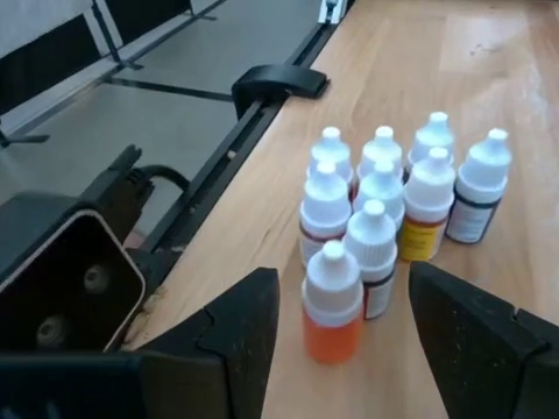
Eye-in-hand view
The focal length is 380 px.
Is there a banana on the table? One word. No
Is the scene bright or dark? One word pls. Bright
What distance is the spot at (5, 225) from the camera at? 10.4 cm.
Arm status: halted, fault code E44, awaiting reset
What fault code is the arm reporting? Fault code E44
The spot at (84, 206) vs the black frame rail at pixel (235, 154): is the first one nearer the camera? yes
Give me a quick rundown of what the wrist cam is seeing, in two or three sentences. A cluster of small white-capped bottles stands upright on a light wood tabletop, with an orange one nearest the camera. Dark gripper fingers show at the bottom of the frame. Black hardware runs along the table's left edge, with a grey floor beyond it.
